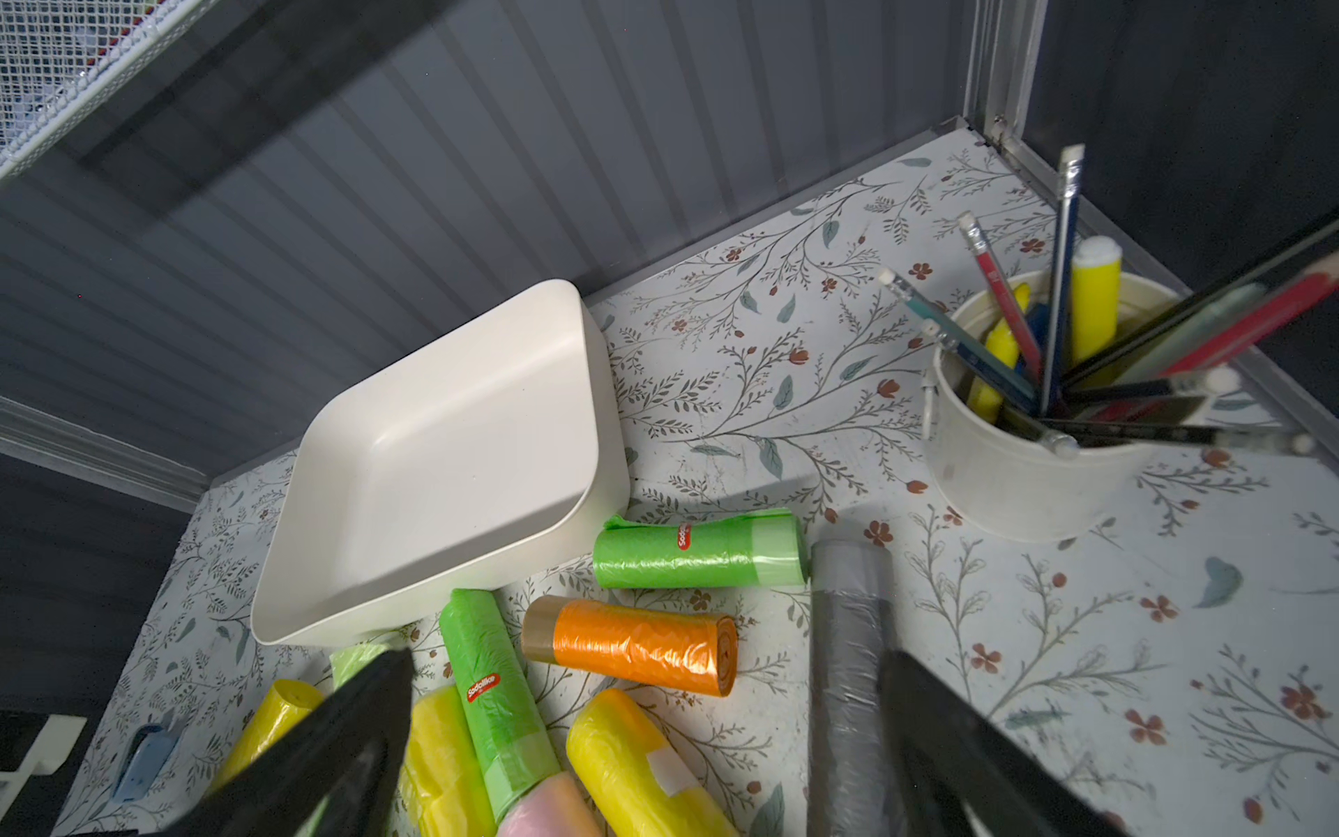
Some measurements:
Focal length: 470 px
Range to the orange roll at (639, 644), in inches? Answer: 11.7 inches
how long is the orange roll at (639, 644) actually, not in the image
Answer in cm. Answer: 14.9 centimetres
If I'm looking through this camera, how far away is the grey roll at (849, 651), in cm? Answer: 25.4 centimetres
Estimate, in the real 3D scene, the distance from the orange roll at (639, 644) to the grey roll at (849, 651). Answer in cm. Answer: 12.4 centimetres
